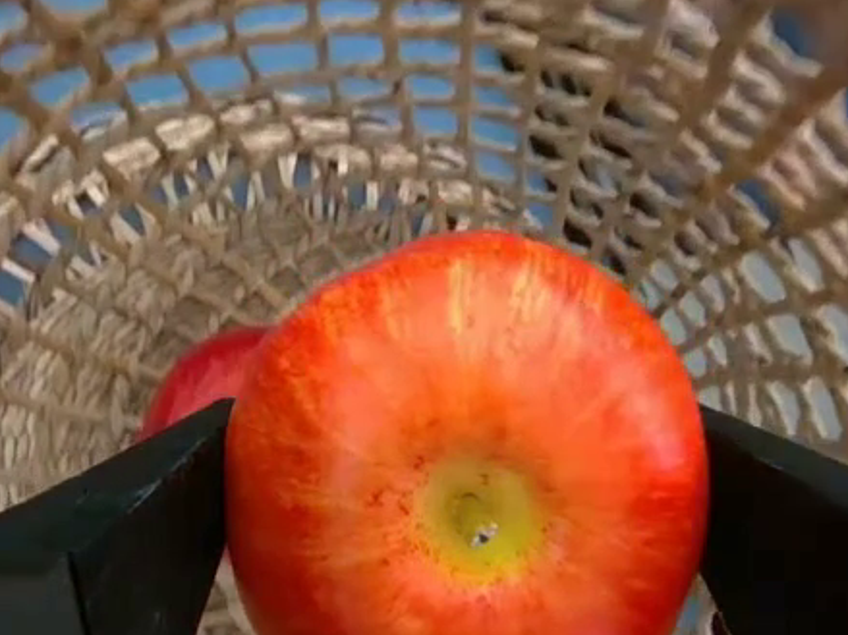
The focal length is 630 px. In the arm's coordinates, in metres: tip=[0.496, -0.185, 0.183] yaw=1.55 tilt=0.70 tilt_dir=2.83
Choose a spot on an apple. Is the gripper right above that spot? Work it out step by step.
Apple: at (468, 454)
Going straight down, the gripper lands at: (445, 420)
Error right in the image ~ -0.008 m (measured parallel to the ground, though from here the point appears right of the landing spot)
Error up in the image ~ -0.009 m
Image right, in the arm's axes = (cos(yaw), sin(yaw)) = (cos(1.55), sin(1.55)) = (0.021, 1.000)
Image up, in the arm's axes = (-sin(yaw), cos(yaw)) = (-1.000, 0.021)
Move = error right * image right + error up * image up = -0.008 * (0.021, 1.000) + (-0.009) * (-1.000, 0.021) = (0.009, -0.008) m
New position = tip + move = (0.496, -0.185) + (0.009, -0.008) = (0.505, -0.193) m
Length of the move = sqrt(0.009**2 + (-0.008)**2) = 0.012 m
Lined up (within 0.02 m)? 0.012 < 0.02, so yes
